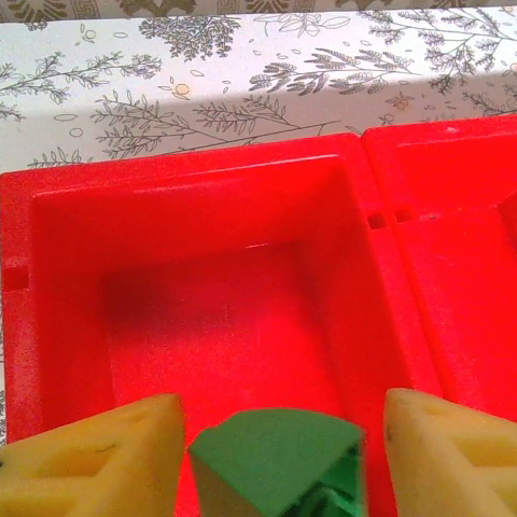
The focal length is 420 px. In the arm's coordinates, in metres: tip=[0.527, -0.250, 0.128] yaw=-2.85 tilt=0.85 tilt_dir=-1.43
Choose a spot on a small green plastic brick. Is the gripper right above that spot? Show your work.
Small green plastic brick: at (278, 463)
Going straight down, the gripper lands at: (284, 412)
Error right in the image ≈ -0.004 m
Error up in the image ≈ -0.009 m
Image right, in the arm's axes = (cos(yaw), sin(yaw)) = (cos(-2.85), sin(-2.85)) = (-0.958, -0.287)
Image up, in the arm's axes = (-sin(yaw), cos(yaw)) = (0.287, -0.958)
Move = error right · image right + error up · image up = -0.004 · (-0.958, -0.287) + (-0.009) · (0.287, -0.958) = (0.001, 0.010) m
Goal = tip + move = (0.527, -0.250) + (0.001, 0.010) = (0.528, -0.240) m
Length of the move = √(0.001² + 0.010²) = 0.010 m
Lined up (within 0.02 m)? 0.010 < 0.02, so yes
